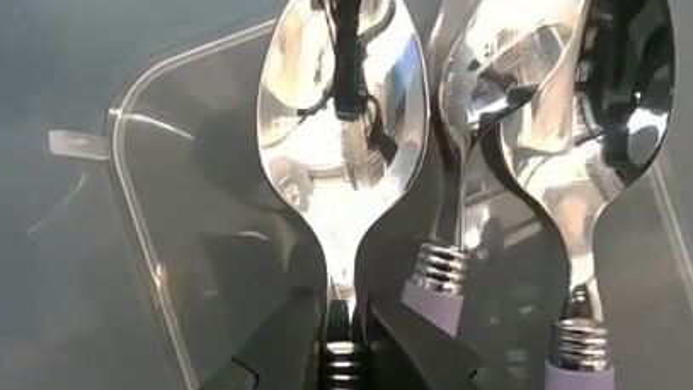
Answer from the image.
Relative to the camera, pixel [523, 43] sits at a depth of 4.7 inches.
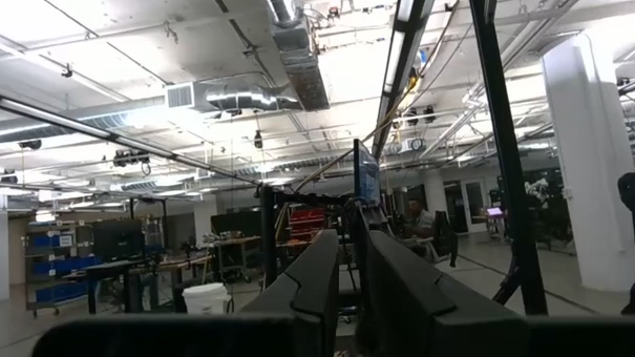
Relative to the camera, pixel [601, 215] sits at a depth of 132.5 inches.
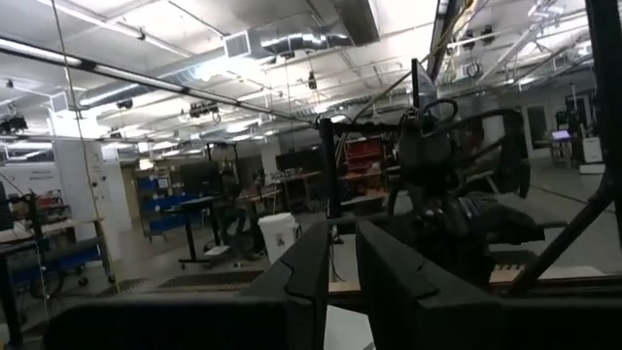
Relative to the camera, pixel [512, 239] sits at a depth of 13.1 inches.
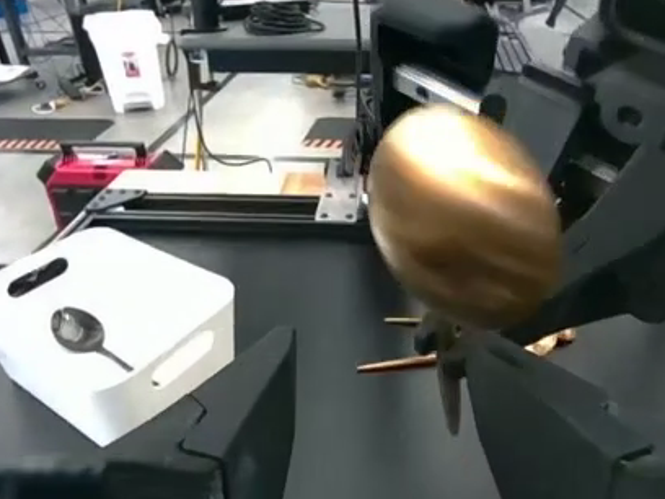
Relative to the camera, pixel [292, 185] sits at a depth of 28.8 inches.
